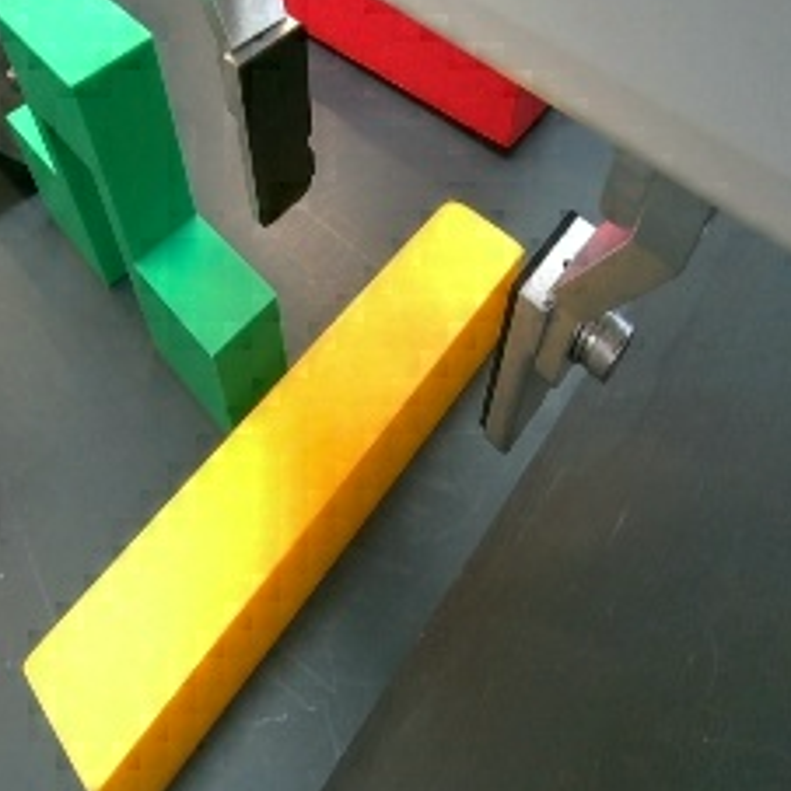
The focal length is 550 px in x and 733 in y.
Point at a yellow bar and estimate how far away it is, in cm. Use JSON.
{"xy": [152, 656], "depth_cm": 15.1}
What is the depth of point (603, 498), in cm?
16.6
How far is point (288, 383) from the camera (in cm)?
19.1
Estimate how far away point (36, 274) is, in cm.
27.1
